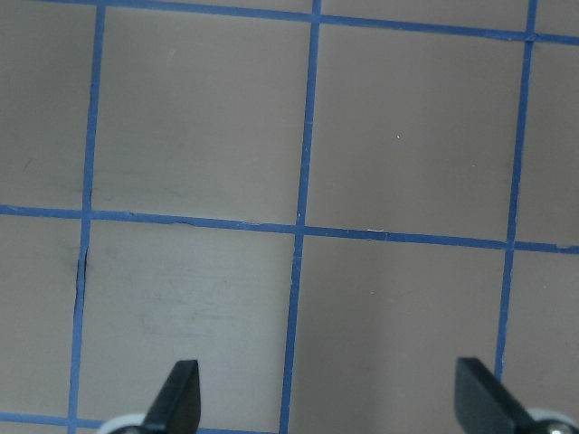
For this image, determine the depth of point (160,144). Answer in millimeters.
470 mm
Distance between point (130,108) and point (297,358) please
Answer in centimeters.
33.8 cm
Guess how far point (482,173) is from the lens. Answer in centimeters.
47.5 cm
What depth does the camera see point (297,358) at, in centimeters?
47.5 cm
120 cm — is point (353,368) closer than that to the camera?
yes
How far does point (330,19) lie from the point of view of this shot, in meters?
0.470 m
